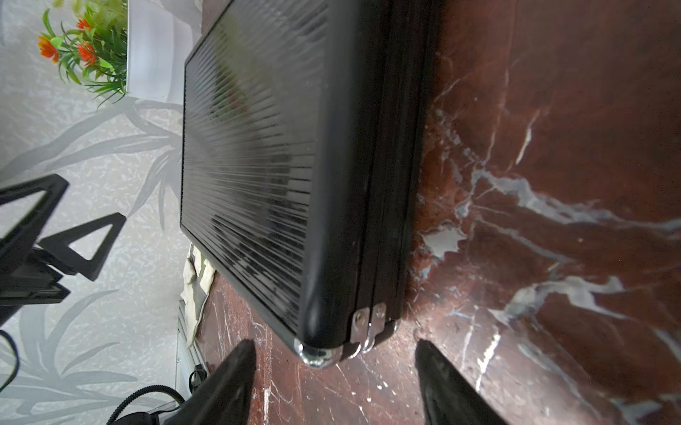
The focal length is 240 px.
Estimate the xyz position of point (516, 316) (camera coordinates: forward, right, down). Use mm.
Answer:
(102, 78, 41)

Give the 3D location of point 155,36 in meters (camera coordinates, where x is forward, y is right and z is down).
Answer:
(0.314, -0.233, -0.218)

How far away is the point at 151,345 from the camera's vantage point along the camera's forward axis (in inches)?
24.13

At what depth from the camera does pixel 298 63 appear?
109mm

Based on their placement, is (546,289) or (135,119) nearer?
(546,289)

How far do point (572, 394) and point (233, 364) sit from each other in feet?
0.406

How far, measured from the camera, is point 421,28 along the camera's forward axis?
10.9 centimetres

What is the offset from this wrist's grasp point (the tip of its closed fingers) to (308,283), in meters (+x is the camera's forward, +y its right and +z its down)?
(0.003, -0.011, -0.024)

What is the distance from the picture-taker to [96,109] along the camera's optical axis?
0.465 m

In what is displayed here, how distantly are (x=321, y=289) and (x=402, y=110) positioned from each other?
8.1cm

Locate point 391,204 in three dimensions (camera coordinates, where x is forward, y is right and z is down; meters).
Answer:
(0.111, 0.027, -0.004)

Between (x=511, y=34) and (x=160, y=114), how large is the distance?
639mm

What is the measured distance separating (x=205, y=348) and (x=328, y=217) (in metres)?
0.492

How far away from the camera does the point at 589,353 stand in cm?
8.6

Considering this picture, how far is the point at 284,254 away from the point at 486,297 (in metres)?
0.095

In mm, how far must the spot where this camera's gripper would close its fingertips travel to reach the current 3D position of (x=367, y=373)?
86

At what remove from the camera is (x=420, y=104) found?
117 millimetres

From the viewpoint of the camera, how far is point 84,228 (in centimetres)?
28.8

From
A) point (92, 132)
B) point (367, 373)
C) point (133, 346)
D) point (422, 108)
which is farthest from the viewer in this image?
point (133, 346)

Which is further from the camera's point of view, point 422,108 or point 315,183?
point 422,108

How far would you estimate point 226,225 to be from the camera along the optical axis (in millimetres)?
177

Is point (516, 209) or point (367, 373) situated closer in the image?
point (516, 209)

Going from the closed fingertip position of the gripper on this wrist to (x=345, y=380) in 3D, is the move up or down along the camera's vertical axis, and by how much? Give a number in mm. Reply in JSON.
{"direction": "down", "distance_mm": 65}

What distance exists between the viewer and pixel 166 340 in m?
0.632

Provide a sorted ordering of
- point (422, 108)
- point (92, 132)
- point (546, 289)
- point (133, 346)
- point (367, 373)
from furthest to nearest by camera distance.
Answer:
point (133, 346) → point (92, 132) → point (367, 373) → point (422, 108) → point (546, 289)

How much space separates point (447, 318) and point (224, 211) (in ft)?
0.523

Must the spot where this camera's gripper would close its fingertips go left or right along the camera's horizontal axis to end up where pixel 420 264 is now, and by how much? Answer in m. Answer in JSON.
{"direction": "right", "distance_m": 0.049}
